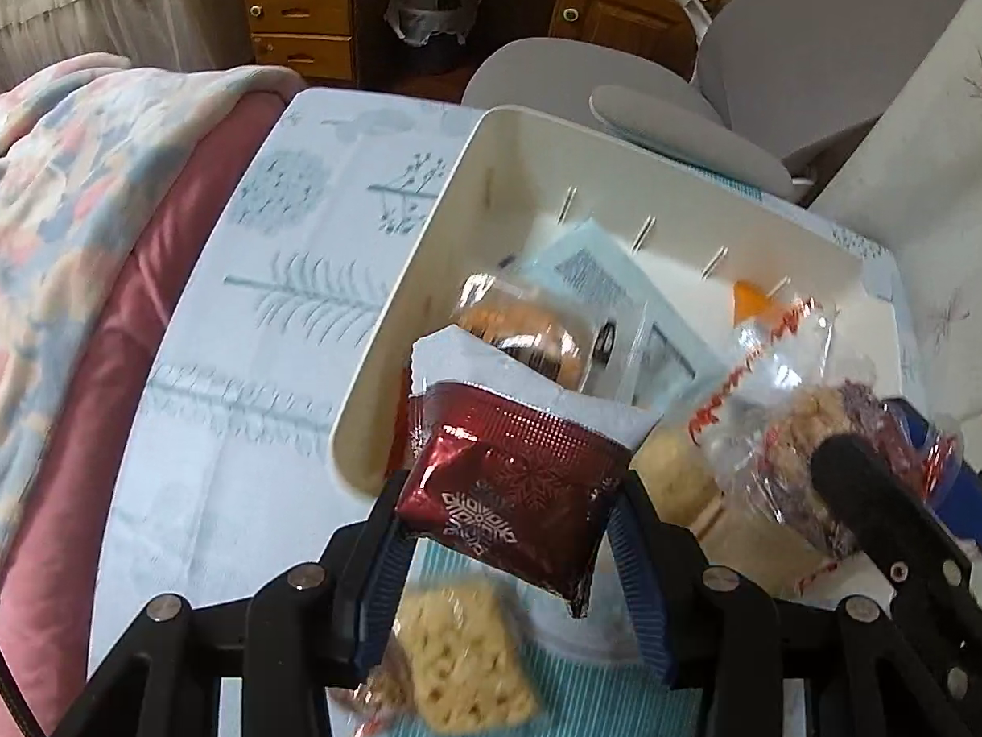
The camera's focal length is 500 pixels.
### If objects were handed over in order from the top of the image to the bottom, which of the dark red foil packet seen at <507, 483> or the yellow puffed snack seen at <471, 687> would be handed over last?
the yellow puffed snack

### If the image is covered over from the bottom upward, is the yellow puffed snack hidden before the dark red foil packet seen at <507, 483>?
yes

